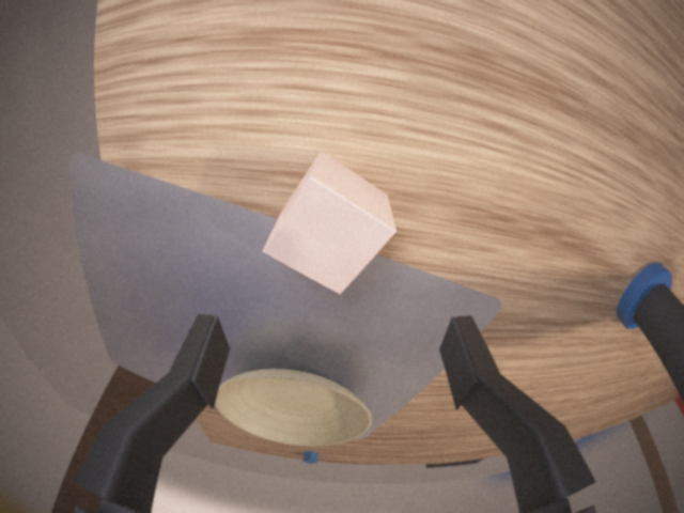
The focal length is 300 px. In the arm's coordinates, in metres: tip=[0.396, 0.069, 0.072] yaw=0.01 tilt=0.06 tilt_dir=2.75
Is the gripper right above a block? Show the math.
Block: pixel (331, 224)
Going straight down, the gripper lands at: (340, 254)
Error right in the picture ~ -0.004 m
Error up in the picture ~ 0.017 m
Picture right, in the arm's axes = (cos(yaw), sin(yaw)) = (cos(0.01), sin(0.01)) = (1.000, 0.010)
Picture up, in the arm's axes = (-sin(yaw), cos(yaw)) = (-0.010, 1.000)
Move = error right * picture right + error up * picture up = -0.004 * (1.000, 0.010) + 0.017 * (-0.010, 1.000) = (-0.004, 0.017) m
New position = tip + move = (0.396, 0.069) + (-0.004, 0.017) = (0.392, 0.086) m
Length of the move = sqrt((-0.004)**2 + 0.017**2) = 0.017 m
Lined up (within 0.02 m)? 0.017 < 0.02, so yes
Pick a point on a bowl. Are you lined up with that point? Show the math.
Bowl: pixel (293, 407)
Going straight down, the gripper lands at: (340, 254)
Error right in the picture ~ -0.058 m
Error up in the picture ~ -0.263 m
Picture right, in the arm's axes = (cos(yaw), sin(yaw)) = (cos(0.01), sin(0.01)) = (1.000, 0.010)
Picture up, in the arm's axes = (-sin(yaw), cos(yaw)) = (-0.010, 1.000)
Move = error right * picture right + error up * picture up = -0.058 * (1.000, 0.010) + (-0.263) * (-0.010, 1.000) = (-0.055, -0.264) m
New position = tip + move = (0.396, 0.069) + (-0.055, -0.264) = (0.341, -0.195) m
Length of the move = sqrt((-0.055)**2 + (-0.264)**2) = 0.270 m
Lined up (within 0.02 m)? 0.270 >= 0.02, so no
